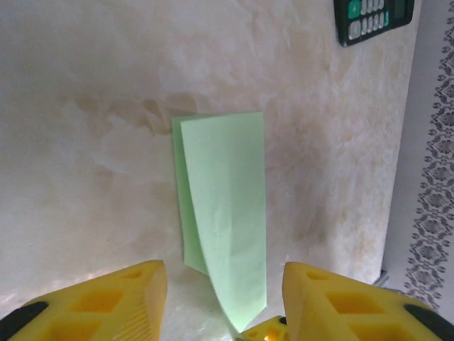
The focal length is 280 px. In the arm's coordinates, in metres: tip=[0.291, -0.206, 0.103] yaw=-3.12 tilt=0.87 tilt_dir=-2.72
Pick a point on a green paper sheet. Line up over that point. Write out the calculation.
Green paper sheet: pixel (218, 149)
Where the gripper would land: (104, 217)
Offset right in the picture ≈ 0.087 m
Offset up in the picture ≈ 0.033 m
Picture right, in the arm's axes = (cos(yaw), sin(yaw)) = (cos(-3.12), sin(-3.12)) = (-1.000, -0.022)
Picture up, in the arm's axes = (-sin(yaw), cos(yaw)) = (0.022, -1.000)
Move = offset right × picture right + offset up × picture up = 0.087 × (-1.000, -0.022) + 0.033 × (0.022, -1.000) = (-0.086, -0.035) m
Target = tip + move = (0.291, -0.206) + (-0.086, -0.035) = (0.205, -0.241) m
Length of the move = √((-0.086)² + (-0.035)²) = 0.093 m
Lined up before moving (within 0.02 m)? 0.093 ≥ 0.02, so no
